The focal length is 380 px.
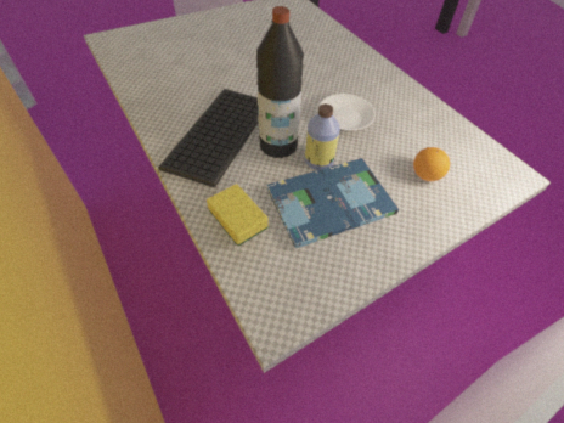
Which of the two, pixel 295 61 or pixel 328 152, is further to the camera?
pixel 328 152

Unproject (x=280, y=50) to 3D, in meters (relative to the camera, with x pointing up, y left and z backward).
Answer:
(0.282, 0.003, -0.655)

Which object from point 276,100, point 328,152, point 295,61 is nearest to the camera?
point 295,61

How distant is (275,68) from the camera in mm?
671

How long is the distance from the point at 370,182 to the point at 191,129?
0.422 m

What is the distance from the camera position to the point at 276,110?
0.745 metres

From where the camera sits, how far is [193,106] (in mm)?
953

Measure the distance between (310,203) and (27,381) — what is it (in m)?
0.499

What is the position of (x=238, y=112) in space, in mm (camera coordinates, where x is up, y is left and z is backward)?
(240, 103, -918)

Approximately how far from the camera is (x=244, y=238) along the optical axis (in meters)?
0.710

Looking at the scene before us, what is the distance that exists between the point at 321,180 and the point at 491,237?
111.3 cm

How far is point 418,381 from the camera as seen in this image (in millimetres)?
1227

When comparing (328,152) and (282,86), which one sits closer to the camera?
(282,86)

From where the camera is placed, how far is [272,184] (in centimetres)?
78.8

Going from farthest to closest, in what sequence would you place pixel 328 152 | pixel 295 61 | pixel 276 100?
pixel 328 152
pixel 276 100
pixel 295 61

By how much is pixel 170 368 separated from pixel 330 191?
2.735 ft

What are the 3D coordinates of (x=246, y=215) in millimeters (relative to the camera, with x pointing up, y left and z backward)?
(-6, 65, -716)

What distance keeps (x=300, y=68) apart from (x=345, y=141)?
0.813 ft

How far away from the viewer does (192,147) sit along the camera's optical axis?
0.842 meters

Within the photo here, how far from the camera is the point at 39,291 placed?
590 mm

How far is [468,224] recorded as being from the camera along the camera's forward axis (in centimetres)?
75.3

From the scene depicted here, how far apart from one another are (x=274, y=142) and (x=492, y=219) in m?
0.483

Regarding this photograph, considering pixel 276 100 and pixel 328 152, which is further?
pixel 328 152
